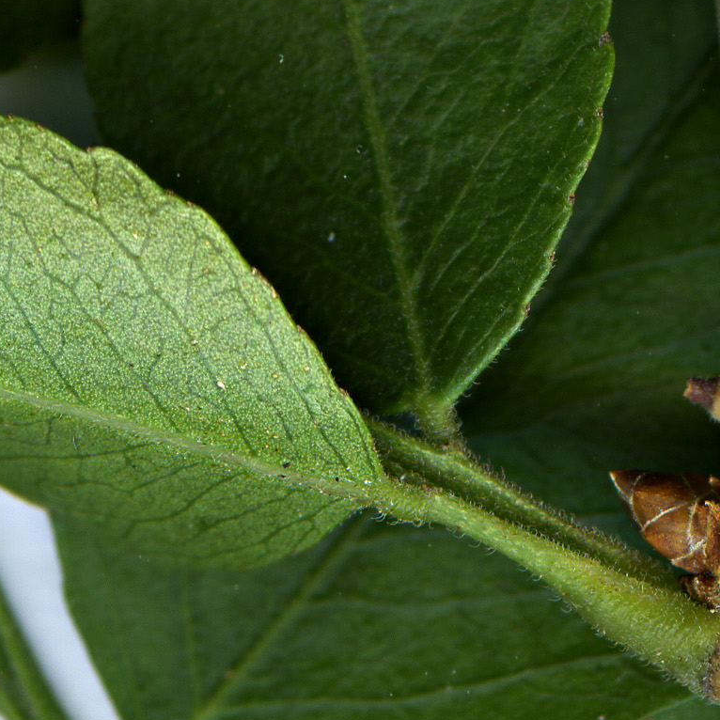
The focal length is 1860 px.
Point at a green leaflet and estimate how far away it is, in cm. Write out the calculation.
Location: (346, 672)
Edge pixels: (95, 656), (676, 688)
Size in pixels = √((676 − 95)² + (688 − 656)²) = 582 px
Physical size ≈ 1.4 cm
Depth = focal length × physical size ÷ size in pixels = 1860 × 1.4 ÷ 582 = 4.5 cm
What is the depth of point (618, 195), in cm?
4.3
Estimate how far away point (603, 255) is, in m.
0.043
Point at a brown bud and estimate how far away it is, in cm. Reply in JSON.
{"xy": [688, 517], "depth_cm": 3.8}
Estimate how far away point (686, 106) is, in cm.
4.3
